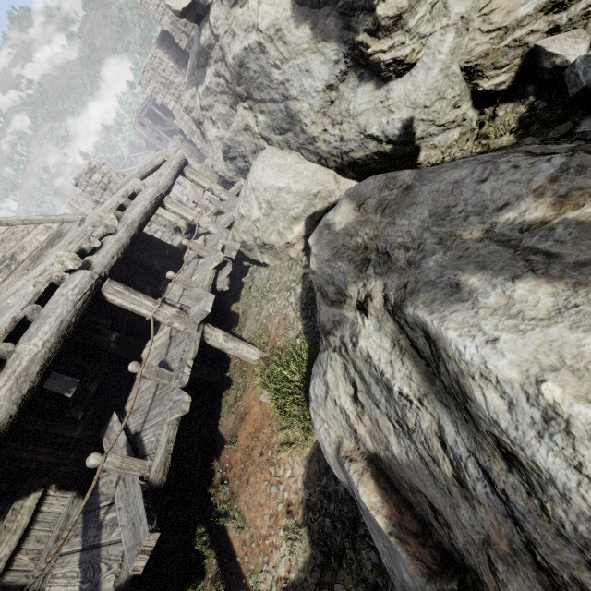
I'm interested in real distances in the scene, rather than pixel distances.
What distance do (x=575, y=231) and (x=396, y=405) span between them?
1413 millimetres

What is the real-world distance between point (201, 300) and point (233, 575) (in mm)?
5144

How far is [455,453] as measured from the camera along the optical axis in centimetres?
160

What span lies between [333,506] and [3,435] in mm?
4578

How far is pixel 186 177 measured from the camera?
10758mm

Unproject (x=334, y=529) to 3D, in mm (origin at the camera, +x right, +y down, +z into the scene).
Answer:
(568, 3388, 4277)

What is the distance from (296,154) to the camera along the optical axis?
328 inches

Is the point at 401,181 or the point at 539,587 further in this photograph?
the point at 401,181

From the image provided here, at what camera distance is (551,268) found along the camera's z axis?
4.45 ft

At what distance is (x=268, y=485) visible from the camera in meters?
5.60

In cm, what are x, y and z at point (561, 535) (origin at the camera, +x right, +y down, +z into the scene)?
(96, 87, 107)

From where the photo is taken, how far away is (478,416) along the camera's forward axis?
1.35m

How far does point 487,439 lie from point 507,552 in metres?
0.52

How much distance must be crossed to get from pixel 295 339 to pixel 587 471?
6.23 m

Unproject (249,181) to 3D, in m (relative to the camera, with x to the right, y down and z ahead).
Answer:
(-1.30, -3.24, 8.38)

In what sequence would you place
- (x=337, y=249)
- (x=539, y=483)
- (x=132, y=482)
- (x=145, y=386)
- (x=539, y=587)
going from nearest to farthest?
(x=539, y=483) < (x=539, y=587) < (x=337, y=249) < (x=132, y=482) < (x=145, y=386)

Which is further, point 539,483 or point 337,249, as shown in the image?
point 337,249

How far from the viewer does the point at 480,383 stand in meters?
1.29

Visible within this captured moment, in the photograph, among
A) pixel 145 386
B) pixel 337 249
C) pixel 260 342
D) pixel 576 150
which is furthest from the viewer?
pixel 260 342

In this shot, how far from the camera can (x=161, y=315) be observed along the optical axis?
247 inches

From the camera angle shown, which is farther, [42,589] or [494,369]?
[42,589]

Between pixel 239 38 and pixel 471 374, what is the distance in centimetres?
955

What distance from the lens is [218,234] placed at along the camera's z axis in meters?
9.39
